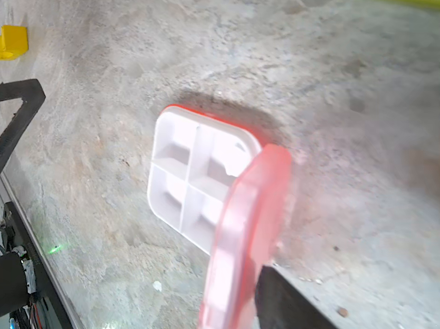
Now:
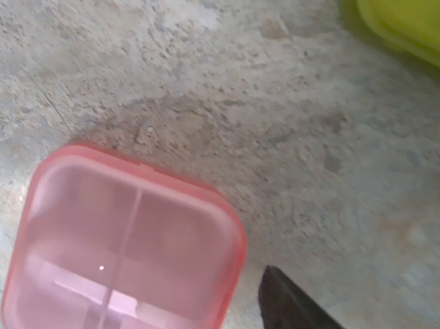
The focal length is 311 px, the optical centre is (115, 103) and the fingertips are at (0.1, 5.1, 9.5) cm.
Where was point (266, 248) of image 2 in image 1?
[307, 177]
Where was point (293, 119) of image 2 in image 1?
[317, 72]
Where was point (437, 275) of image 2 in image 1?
out of view
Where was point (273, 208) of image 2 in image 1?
[310, 144]
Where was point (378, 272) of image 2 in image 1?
[421, 207]
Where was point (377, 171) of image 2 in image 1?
[405, 108]
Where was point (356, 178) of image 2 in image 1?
[382, 115]
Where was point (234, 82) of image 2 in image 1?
[269, 51]
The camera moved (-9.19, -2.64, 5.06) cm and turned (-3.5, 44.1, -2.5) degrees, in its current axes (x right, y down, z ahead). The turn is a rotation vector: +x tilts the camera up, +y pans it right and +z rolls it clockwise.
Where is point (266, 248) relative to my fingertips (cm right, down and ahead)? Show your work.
Match in image 1: (307, 177)
Lens distortion: small
With the camera's turn undone = (307, 177) rotated by (3.5, -44.1, 2.5) degrees = (43, 151)
Shift in x = 43 - 266 = -223 px
Pixels from centre = 43 - 115 = -72 px
Depth = (focal length · move right - pixels from centre · move ahead) / shift = (311 · (-9.19) - (-72) · 5.06) / (-223) = (-2858.09 - (-364.32)) / (-223) = -2493.77 / (-223) = 11.2 cm
Right of the camera ≈ 5.5 cm
Down from the camera ≈ 4.9 cm
Offset = (right, down, depth) - fingertips = (5.5, 4.9, 11.2) - (0.1, 5.1, 9.5) = (5.4, -0.2, 1.7) cm
Between the fingers? no
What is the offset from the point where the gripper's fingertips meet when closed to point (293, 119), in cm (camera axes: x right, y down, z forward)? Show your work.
Match in image 1: (317, 72)
Lens distortion: small
With the camera's turn undone = (317, 72) rotated by (3.5, -44.1, 2.5) degrees = (56, 60)
Shift in x = 56 - 293 = -237 px
Pixels from centre = 56 - 115 = -59 px
Depth = (focal length · move right - pixels from centre · move ahead) / shift = (311 · (-9.19) - (-59) · 5.06) / (-237) = (-2858.09 - (-298.54)) / (-237) = -2559.55 / (-237) = 10.8 cm
Right of the camera = (x - centre x) · depth / focal length = (293 - 115) · 10.8 / 311 = 6.2 cm
Down from the camera = (y - centre y) · depth / focal length = (119 - 103) · 10.8 / 311 = 0.6 cm
Offset = (right, down, depth) - fingertips = (6.2, 0.6, 10.8) - (0.1, 5.1, 9.5) = (6.1, -4.5, 1.3) cm
Between the fingers? no
